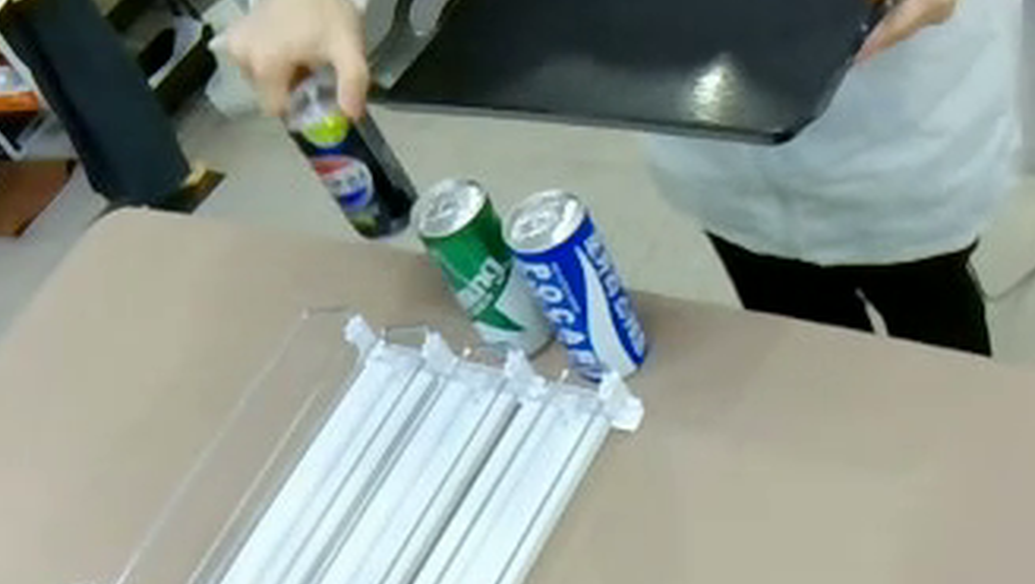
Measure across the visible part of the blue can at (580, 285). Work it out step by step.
Physical size ≈ 5.4 cm
Endpoints: (541, 305), (615, 268)
Size in the image = √((615 - 541)² + (305 - 268)²) = 83 px
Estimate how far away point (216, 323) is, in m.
1.047
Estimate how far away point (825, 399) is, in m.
0.702
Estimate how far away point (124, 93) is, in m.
2.227
